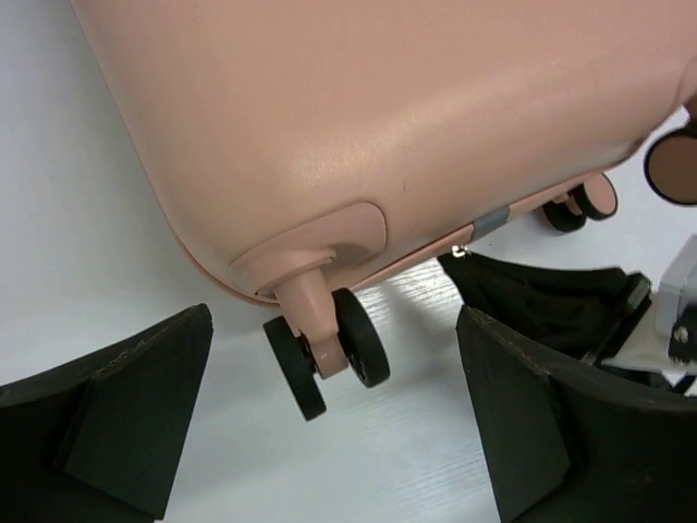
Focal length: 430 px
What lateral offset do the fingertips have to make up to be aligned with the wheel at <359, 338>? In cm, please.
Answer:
right by 1.0 cm
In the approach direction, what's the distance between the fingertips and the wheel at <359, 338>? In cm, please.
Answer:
2.1 cm
